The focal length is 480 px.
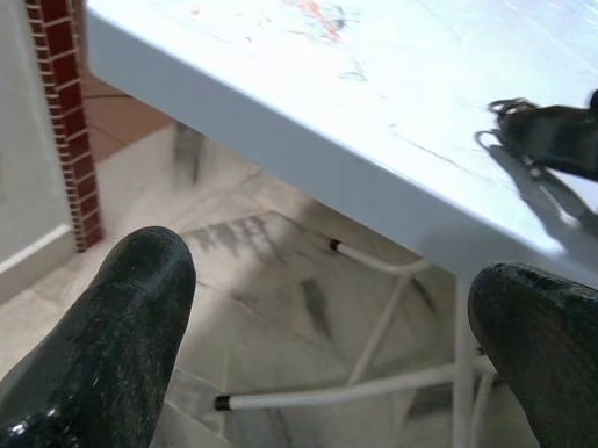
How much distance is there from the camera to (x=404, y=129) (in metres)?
0.25

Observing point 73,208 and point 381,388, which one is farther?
point 73,208

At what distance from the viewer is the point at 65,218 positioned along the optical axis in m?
0.90

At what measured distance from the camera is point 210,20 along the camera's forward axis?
11.22 inches

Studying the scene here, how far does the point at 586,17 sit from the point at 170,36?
1.469 ft

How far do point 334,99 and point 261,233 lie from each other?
847 millimetres

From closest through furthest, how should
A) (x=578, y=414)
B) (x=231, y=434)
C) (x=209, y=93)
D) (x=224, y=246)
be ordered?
1. (x=578, y=414)
2. (x=209, y=93)
3. (x=231, y=434)
4. (x=224, y=246)

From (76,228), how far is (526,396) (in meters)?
0.96

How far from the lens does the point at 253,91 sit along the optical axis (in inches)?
9.57

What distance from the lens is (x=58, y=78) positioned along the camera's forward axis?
0.73 m

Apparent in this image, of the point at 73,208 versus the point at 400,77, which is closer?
the point at 400,77

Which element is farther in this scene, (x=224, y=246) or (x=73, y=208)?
(x=224, y=246)

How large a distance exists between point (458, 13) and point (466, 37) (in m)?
0.05

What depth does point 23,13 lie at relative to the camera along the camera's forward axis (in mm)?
653

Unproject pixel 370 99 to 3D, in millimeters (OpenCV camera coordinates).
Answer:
(40, -69, 264)

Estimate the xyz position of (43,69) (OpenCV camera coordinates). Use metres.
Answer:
(-0.374, -0.227, 0.705)

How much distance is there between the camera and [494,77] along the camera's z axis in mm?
325

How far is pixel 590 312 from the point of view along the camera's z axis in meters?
0.07

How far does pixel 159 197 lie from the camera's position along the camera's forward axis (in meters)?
1.10

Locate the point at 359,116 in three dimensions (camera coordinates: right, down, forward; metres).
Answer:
(0.031, -0.056, 0.249)

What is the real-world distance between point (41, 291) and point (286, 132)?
81.7cm

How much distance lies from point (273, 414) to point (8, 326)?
491 mm

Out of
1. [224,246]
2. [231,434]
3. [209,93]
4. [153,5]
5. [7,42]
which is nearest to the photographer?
[209,93]
